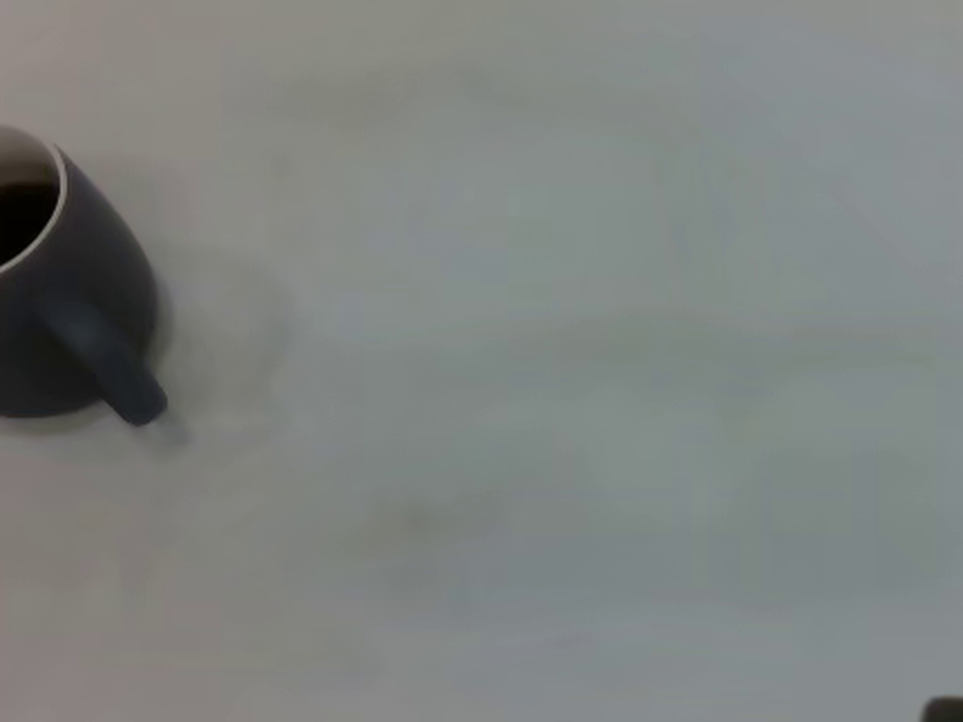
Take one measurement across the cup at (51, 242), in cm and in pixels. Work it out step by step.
Actual size ≈ 10.5 cm
Endpoints: (51, 146), (51, 416)
Size in the image = 416 - 146 = 270 px
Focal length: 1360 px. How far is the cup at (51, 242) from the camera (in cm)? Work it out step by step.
Depth = focal length * actual size / size in the image = 1360 * 10.5 / 270 = 52.9 cm
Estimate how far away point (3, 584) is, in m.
0.506
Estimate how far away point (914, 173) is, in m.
0.596
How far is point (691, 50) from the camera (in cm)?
63.2
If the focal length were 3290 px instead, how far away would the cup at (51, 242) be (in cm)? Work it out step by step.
Depth = focal length * actual size / size in the image = 3290 * 10.5 / 270 = 127.9 cm
